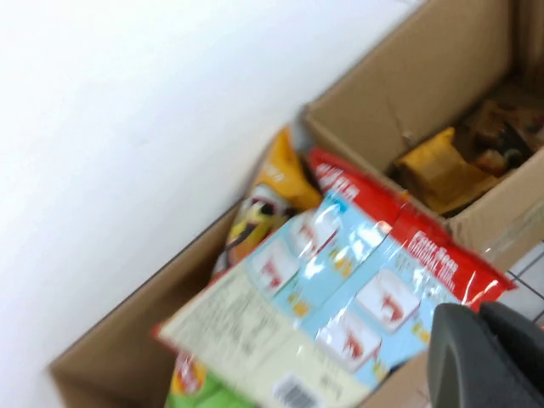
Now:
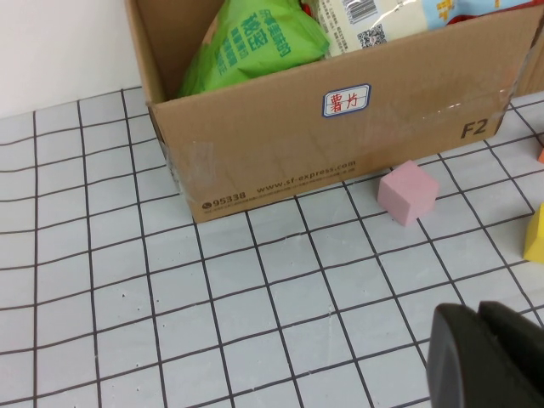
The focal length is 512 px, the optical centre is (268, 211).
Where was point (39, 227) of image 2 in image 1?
out of view
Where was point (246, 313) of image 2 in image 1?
out of view
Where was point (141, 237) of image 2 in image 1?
out of view
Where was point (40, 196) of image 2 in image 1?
out of view
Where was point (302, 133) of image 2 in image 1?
out of view
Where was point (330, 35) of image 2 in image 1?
out of view
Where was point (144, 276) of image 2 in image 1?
out of view
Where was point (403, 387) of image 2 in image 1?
out of view
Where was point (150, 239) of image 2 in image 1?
out of view
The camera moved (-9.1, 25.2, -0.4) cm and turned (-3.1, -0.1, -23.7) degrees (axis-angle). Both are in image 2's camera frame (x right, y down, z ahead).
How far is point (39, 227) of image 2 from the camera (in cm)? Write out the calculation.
Match in image 1: out of view, so can't triangulate
Depth: about 48.2 cm
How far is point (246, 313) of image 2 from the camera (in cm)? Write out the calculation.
Match in image 1: out of view, so can't triangulate
Depth: about 41.6 cm
